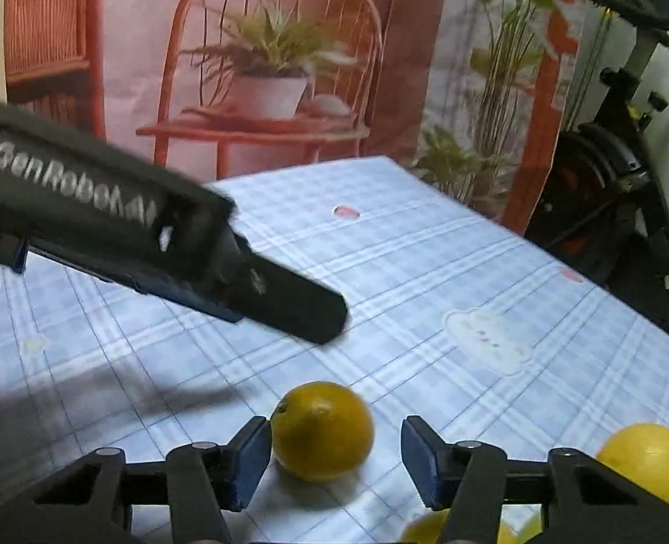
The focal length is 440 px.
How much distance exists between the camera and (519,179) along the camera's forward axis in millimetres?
1005

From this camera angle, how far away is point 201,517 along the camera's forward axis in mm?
62

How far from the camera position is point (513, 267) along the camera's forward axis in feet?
1.18

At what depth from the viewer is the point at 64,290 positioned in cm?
25.9

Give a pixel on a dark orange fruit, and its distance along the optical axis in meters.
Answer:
(322,429), 0.154 meters

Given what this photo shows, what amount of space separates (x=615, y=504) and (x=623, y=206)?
106.2 centimetres

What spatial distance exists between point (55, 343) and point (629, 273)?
3.693 feet

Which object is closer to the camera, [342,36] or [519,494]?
[519,494]

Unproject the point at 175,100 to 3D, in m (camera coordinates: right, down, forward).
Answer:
(-0.293, -0.324, 0.736)

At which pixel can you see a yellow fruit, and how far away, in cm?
(651,468), 13.2 cm

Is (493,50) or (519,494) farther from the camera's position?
(493,50)

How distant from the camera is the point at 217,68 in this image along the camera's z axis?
726 millimetres

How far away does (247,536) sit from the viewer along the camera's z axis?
5.74 inches

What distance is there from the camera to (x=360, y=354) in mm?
243

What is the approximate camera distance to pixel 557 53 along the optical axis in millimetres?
844

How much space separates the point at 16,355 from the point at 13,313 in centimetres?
4.5

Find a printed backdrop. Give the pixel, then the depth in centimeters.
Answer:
(278, 48), 73.4 centimeters

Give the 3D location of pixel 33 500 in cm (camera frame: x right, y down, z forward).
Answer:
(-5.5, 3.9, 5.7)

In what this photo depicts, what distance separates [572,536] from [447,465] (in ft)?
0.14

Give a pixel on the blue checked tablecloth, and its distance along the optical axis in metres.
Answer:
[454, 259], 0.354 metres

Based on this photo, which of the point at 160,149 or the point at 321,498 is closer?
the point at 321,498
